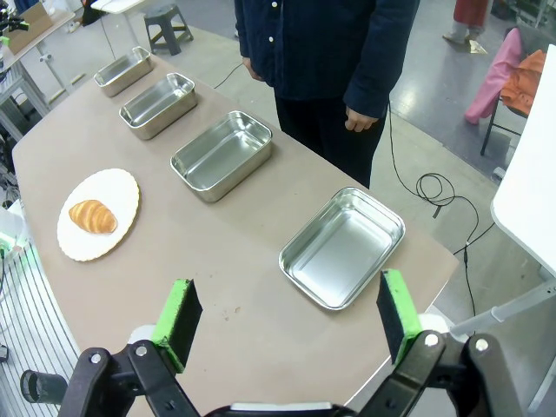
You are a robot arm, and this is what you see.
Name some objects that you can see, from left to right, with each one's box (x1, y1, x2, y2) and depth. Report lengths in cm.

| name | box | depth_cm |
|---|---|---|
| white table | [13, 56, 457, 414] | 44.9 |
| black cup | [20, 370, 68, 405] | 46.4 |
| white plate | [57, 169, 139, 261] | 62.3 |
| croissant | [69, 200, 117, 234] | 55.4 |
| shallow metal tray | [94, 46, 154, 97] | 77.7 |
| shallow metal tray | [120, 73, 197, 140] | 74.6 |
| gray plastic stool | [144, 4, 194, 56] | 212.8 |
| shallow metal tray | [170, 111, 272, 202] | 62.8 |
| shallow metal tray | [279, 188, 405, 310] | 49.9 |
| white table | [451, 45, 556, 413] | 50.4 |
| pink cloth | [465, 28, 522, 124] | 129.2 |
| orange cloth | [500, 50, 546, 116] | 124.9 |

